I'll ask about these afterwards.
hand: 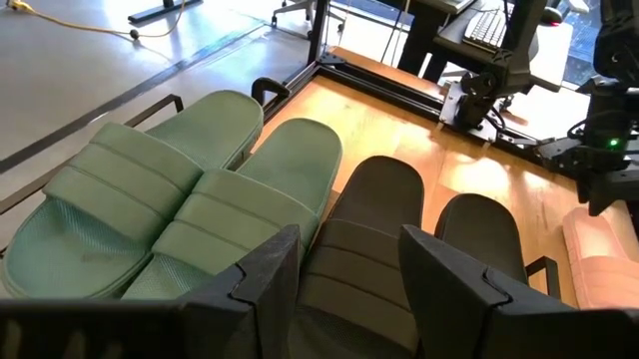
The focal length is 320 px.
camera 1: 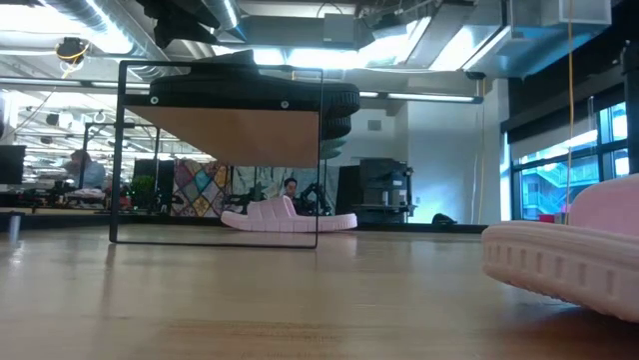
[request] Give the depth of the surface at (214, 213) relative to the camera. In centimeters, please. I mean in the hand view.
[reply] 20.6
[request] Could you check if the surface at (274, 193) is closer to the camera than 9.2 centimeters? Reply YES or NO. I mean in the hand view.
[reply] NO
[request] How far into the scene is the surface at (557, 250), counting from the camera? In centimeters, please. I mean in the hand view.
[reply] 53.0
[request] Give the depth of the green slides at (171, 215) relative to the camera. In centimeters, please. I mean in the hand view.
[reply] 21.1
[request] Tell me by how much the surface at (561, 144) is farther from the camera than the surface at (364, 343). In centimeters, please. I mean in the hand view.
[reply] 33.9
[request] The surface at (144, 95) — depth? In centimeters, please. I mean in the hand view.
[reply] 186.5
